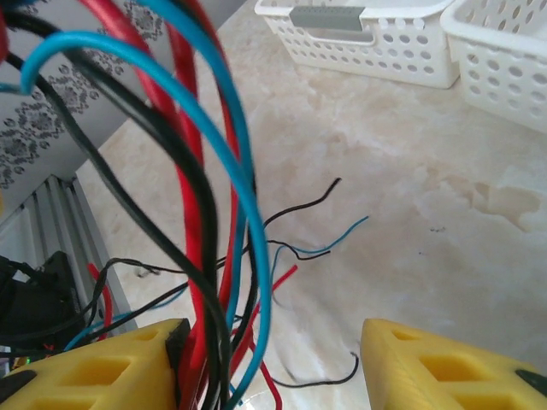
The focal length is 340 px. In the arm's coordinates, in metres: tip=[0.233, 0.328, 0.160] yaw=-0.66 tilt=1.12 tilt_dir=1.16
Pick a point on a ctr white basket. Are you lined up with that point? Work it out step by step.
Ctr white basket: at (497, 36)
Where the gripper would land, going straight down: (275, 335)
Offset right in the picture ≈ 0.112 m
Offset up in the picture ≈ 0.162 m
Picture right, in the arm's axes = (cos(yaw), sin(yaw)) = (cos(-0.66), sin(-0.66)) = (0.790, -0.613)
Picture up, in the arm's axes = (-sin(yaw), cos(yaw)) = (0.613, 0.790)
Move = offset right × picture right + offset up × picture up = 0.112 × (0.790, -0.613) + 0.162 × (0.613, 0.790) = (0.188, 0.059) m
New position = tip + move = (0.233, 0.328) + (0.188, 0.059) = (0.421, 0.387) m
Length of the move = √(0.188² + 0.059²) = 0.197 m
Lined up (within 0.02 m)? 0.197 ≥ 0.02, so no
